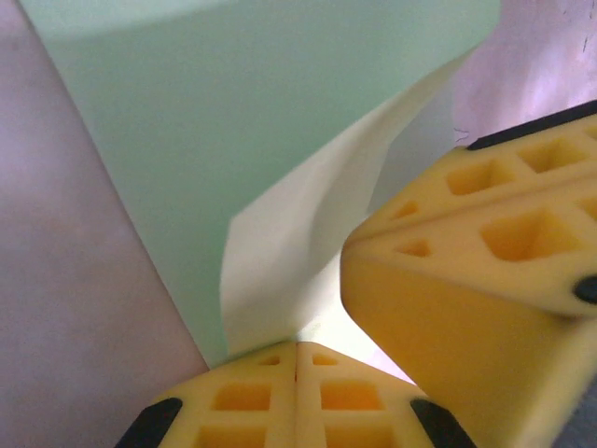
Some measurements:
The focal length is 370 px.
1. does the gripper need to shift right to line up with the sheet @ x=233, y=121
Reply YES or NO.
NO
